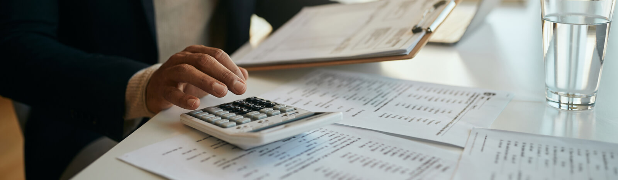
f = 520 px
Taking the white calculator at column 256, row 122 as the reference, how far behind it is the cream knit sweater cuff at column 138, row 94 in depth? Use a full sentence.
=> The extra depth of the cream knit sweater cuff at column 138, row 94 over the white calculator at column 256, row 122 is 15.0 centimeters.
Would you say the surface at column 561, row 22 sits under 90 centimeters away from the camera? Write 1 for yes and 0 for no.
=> 1
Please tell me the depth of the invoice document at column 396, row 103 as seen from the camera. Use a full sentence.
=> The invoice document at column 396, row 103 lies at roughly 58.8 centimeters from the camera.
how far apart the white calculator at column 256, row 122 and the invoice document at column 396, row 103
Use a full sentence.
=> The distance from the white calculator at column 256, row 122 to the invoice document at column 396, row 103 is 18.6 centimeters.
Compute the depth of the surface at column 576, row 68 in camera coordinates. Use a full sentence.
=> As far as I can tell, the surface at column 576, row 68 is 52.9 centimeters from the camera.
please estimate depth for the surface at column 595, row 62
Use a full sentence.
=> The z-distance from the camera to the surface at column 595, row 62 is 52.4 centimeters.
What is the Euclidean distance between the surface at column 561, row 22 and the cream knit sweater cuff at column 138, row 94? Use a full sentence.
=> The direct distance between the surface at column 561, row 22 and the cream knit sweater cuff at column 138, row 94 works out to 47.7 centimeters.
